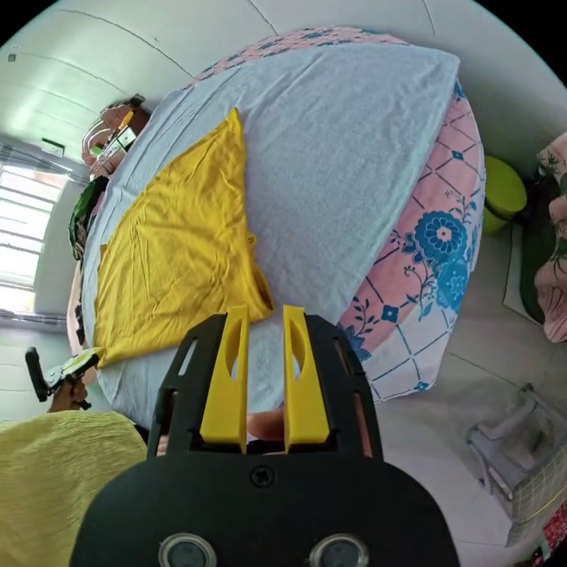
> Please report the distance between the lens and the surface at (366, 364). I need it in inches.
6.8 inches.
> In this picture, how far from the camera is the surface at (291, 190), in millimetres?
251 millimetres.
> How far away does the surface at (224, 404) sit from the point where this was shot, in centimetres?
6.1 centimetres.
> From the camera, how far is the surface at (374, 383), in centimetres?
17.3 centimetres.
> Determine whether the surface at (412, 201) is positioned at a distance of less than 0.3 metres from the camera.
Yep.
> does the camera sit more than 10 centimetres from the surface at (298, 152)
Yep.
